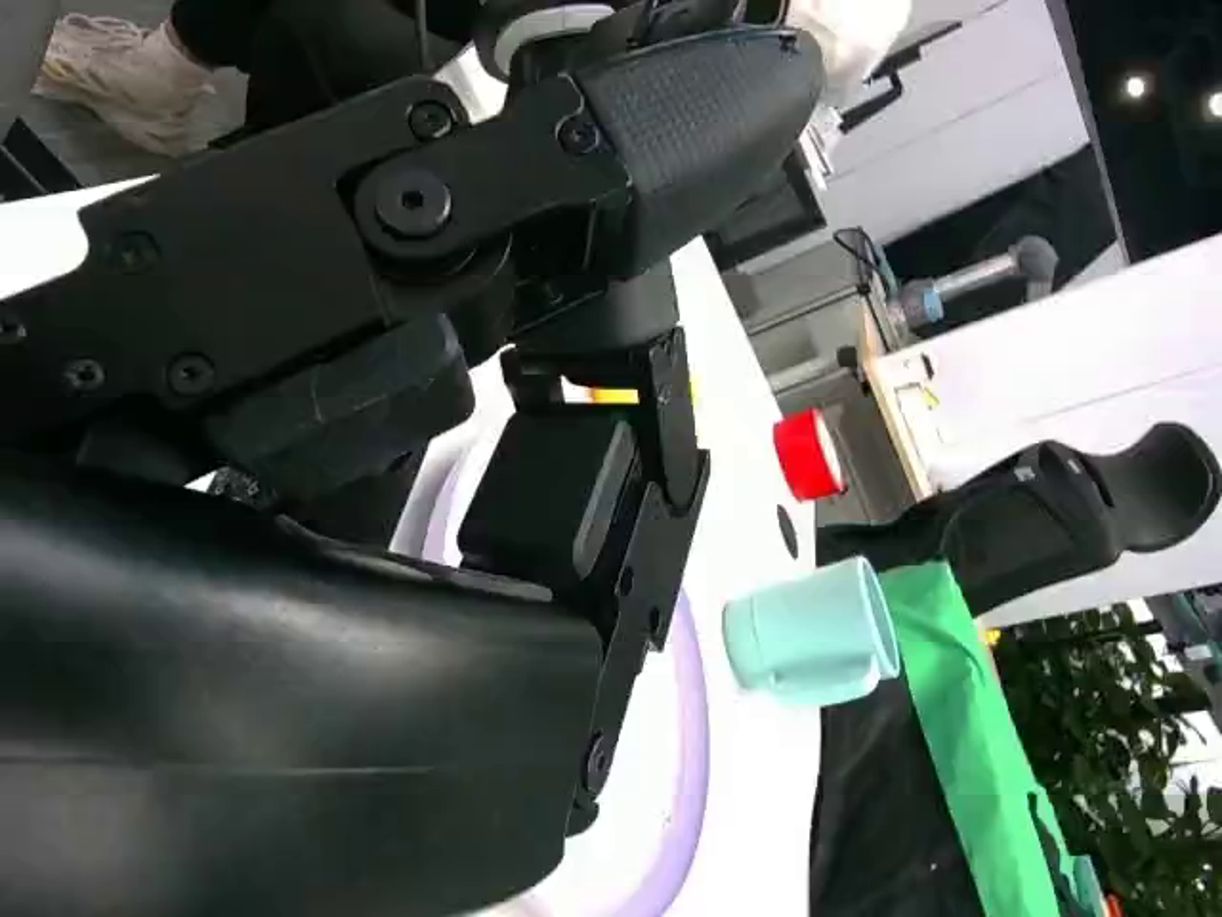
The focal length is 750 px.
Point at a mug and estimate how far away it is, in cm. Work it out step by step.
Position in the image: (812, 639)
Endpoints: (733, 671), (889, 615)
Size in pixels = √((889 - 733)² + (671 - 615)²) = 166 px
True size ≈ 10.9 cm
Distance = focal length × true size / size in pixels = 750 × 10.9 / 166 = 49.2 cm
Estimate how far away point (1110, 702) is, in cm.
331.6
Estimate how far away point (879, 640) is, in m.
0.451
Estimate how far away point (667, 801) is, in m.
0.320
